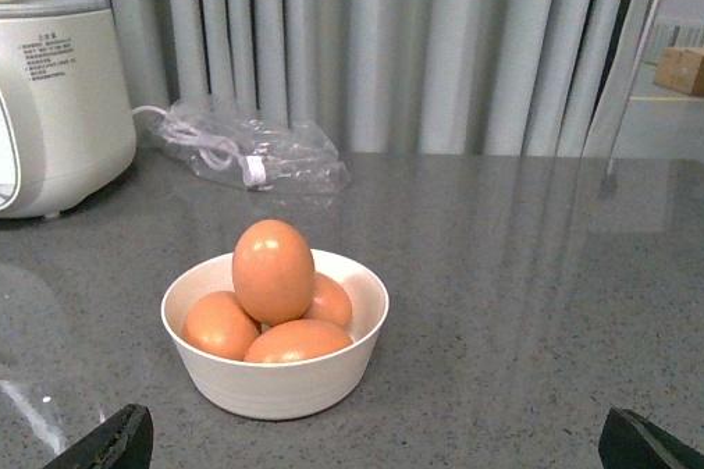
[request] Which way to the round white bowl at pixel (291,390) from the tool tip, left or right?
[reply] Left.
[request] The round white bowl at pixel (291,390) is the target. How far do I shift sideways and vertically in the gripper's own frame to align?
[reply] Left 23 mm, down 98 mm.
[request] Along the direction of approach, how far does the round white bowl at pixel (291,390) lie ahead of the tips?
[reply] Approximately 128 mm.
